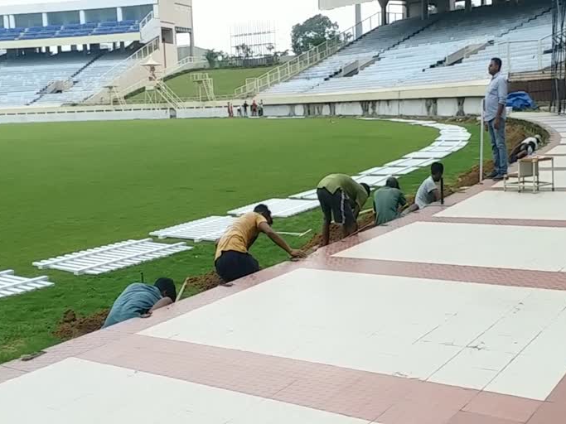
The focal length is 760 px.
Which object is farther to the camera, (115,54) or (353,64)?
(115,54)

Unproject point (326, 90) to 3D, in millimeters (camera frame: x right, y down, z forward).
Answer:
(2637, -7432, 46665)

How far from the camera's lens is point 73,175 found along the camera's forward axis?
17296 millimetres

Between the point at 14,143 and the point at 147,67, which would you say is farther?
the point at 147,67

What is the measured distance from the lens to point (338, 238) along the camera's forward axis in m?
9.34

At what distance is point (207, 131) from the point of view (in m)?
32.2

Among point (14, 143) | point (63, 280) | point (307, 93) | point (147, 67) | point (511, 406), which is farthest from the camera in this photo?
point (147, 67)

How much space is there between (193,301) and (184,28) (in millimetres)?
75237

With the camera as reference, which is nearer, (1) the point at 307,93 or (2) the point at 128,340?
(2) the point at 128,340

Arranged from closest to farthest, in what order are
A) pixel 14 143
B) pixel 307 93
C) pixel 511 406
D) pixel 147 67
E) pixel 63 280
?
pixel 511 406, pixel 63 280, pixel 14 143, pixel 307 93, pixel 147 67

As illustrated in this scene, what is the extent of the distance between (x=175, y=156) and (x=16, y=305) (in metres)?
14.1

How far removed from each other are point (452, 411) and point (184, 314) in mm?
2634

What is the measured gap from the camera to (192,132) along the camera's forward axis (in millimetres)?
32076

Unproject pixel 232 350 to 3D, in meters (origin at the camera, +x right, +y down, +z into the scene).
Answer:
(-0.33, 0.91, 4.98)

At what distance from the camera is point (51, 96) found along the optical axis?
63.5 m

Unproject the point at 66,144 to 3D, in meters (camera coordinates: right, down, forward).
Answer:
(-7.89, -2.46, 27.69)

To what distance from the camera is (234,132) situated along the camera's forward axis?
3016 cm

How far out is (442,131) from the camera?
25.9 metres

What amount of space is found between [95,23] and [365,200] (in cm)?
7370

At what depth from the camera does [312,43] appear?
76.0m

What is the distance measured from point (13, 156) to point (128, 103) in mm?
37293

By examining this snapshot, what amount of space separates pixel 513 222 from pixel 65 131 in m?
31.6

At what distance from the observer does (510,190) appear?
11.2m
